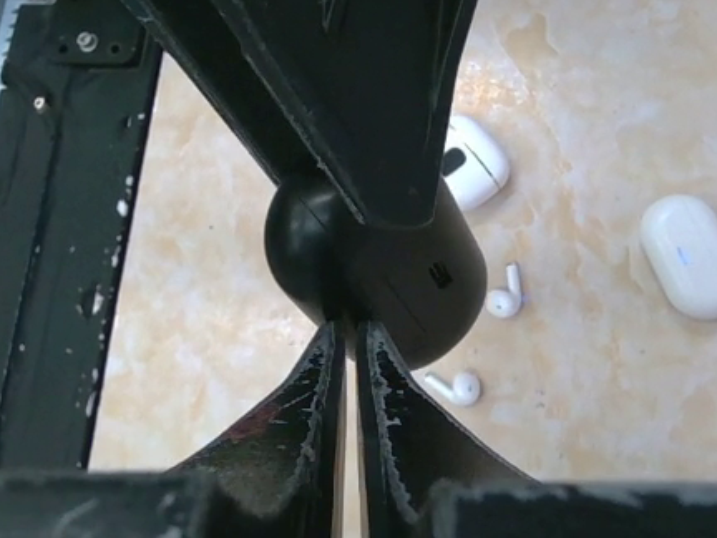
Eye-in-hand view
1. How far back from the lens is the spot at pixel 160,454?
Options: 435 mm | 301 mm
435 mm
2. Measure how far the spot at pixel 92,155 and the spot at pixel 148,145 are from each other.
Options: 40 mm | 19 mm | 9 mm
40 mm
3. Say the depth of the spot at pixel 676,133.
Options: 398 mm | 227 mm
398 mm
